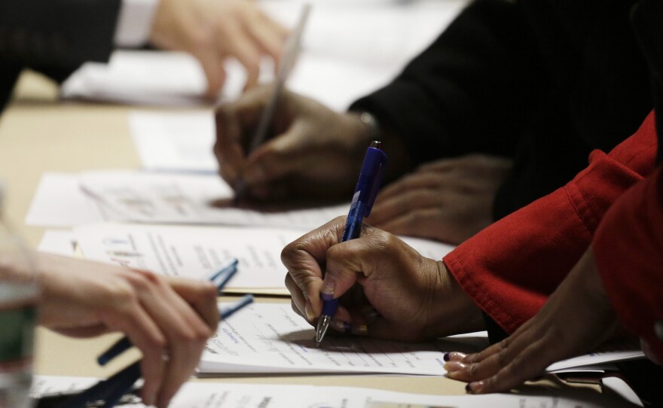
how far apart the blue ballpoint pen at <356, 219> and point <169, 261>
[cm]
19.0 cm
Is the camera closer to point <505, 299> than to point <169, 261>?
yes
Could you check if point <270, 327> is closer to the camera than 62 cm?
no
